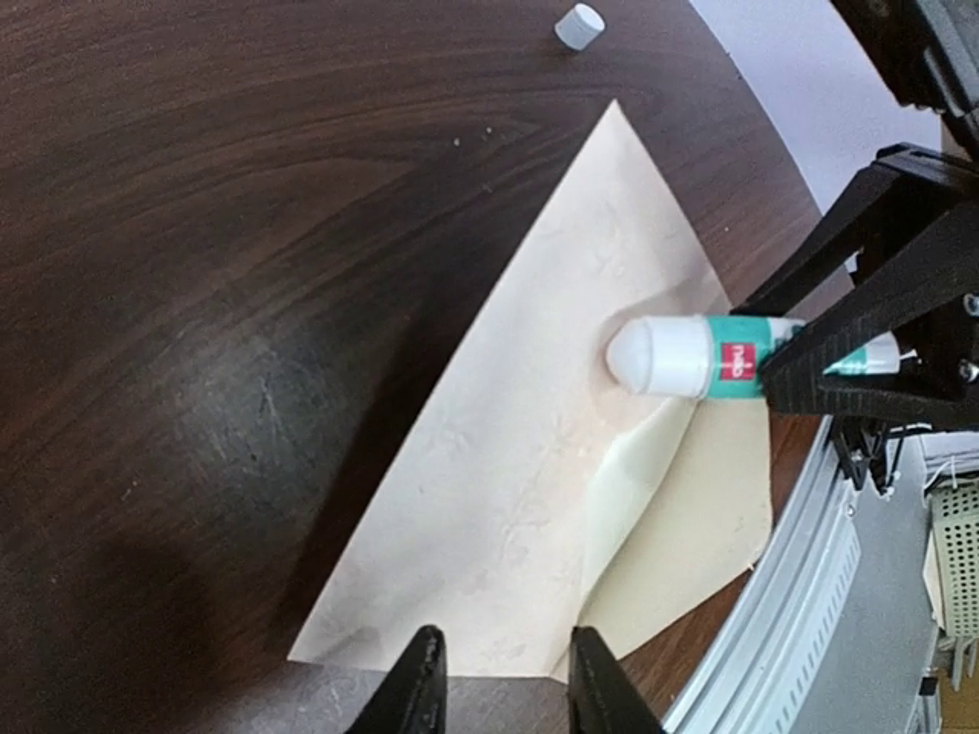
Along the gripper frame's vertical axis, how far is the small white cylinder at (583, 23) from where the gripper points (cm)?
In the wrist camera image, the vertical offset of the small white cylinder at (583, 23) from the gripper's pointing line is 18.0 cm up.
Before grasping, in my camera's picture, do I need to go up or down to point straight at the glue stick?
Going by the hand-eye camera, the hand must shift toward the glue stick up.
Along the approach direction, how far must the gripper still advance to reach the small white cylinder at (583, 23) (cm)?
The along-axis distance from the fingertips to the small white cylinder at (583, 23) works out to 26.7 cm.
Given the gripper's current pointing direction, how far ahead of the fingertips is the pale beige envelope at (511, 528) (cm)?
In the pointing direction, the distance still to close between the jaws and the pale beige envelope at (511, 528) is 3.9 cm.
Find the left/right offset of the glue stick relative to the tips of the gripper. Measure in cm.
Centering the tool tip on the glue stick calls for a sideways translation of 3.8 cm to the right.
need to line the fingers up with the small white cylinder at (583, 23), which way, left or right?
Compared with the jaws, the small white cylinder at (583, 23) is off to the right.
